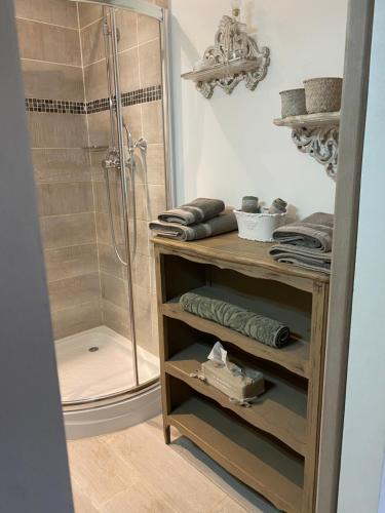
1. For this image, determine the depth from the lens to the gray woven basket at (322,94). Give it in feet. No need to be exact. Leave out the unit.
6
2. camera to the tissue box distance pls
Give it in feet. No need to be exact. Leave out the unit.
7
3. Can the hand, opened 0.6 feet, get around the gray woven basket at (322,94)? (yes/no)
yes
